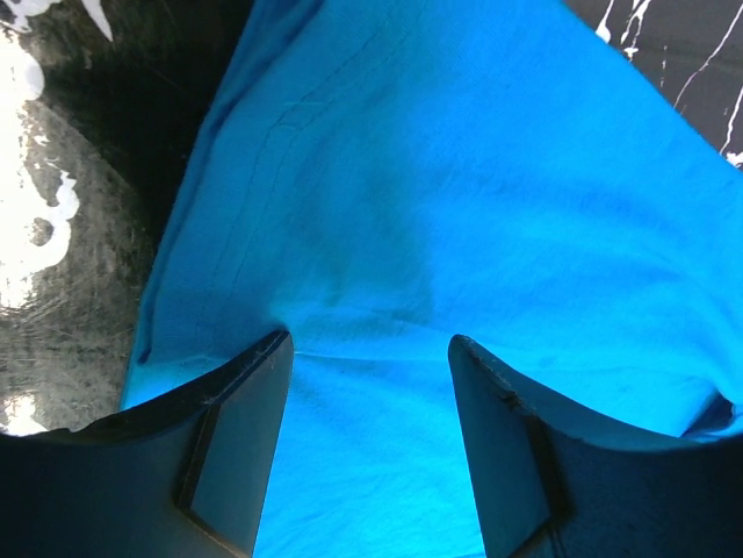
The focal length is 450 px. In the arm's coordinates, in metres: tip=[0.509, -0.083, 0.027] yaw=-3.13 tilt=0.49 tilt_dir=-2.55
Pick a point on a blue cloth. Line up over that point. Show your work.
Blue cloth: at (416, 173)
Where the gripper would land: (351, 316)
Gap right in the image: about 0.025 m
Gap up in the image: about 0.048 m
Image right, in the arm's axes = (cos(yaw), sin(yaw)) = (cos(-3.13), sin(-3.13)) = (-1.000, -0.012)
Image up, in the arm's axes = (-sin(yaw), cos(yaw)) = (0.012, -1.000)
Move = gap right * image right + gap up * image up = 0.025 * (-1.000, -0.012) + 0.048 * (0.012, -1.000) = (-0.024, -0.048) m
Goal = tip + move = (0.509, -0.083) + (-0.024, -0.048) = (0.485, -0.131) m
Distance to move = sqrt((-0.024)^2 + (-0.048)^2) = 0.054 m
Lined up already (within 0.02 m)? 0.054 >= 0.02, so no
